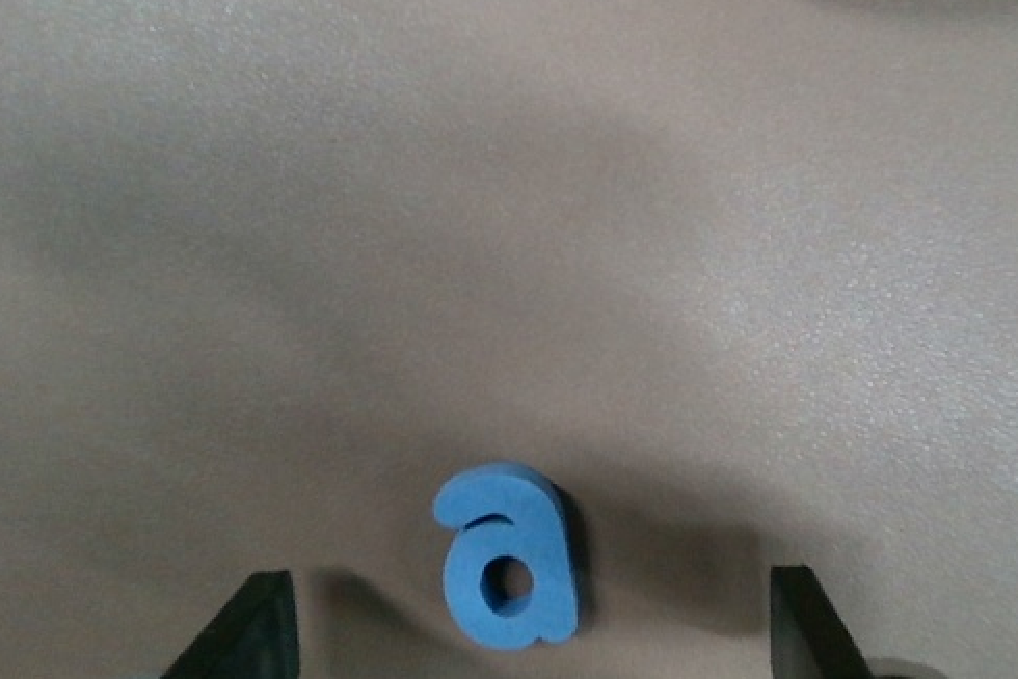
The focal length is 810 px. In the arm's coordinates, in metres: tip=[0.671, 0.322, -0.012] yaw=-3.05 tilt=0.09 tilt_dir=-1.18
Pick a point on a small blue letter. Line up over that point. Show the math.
Small blue letter: at (507, 513)
Where the gripper would land: (535, 580)
Gap right in the image ≈ -0.003 m
Gap up in the image ≈ 0.018 m
Image right, in the arm's axes = (cos(yaw), sin(yaw)) = (cos(-3.05), sin(-3.05)) = (-0.996, -0.091)
Image up, in the arm's axes = (-sin(yaw), cos(yaw)) = (0.091, -0.996)
Move = gap right × image right + gap up × image up = -0.003 × (-0.996, -0.091) + 0.018 × (0.091, -0.996) = (0.005, -0.018) m
Goal = tip + move = (0.671, 0.322) + (0.005, -0.018) = (0.676, 0.304) m
Distance to move = √(0.005² + (-0.018)²) = 0.019 m
Already lined up (within 0.02 m)? 0.019 < 0.02, so yes
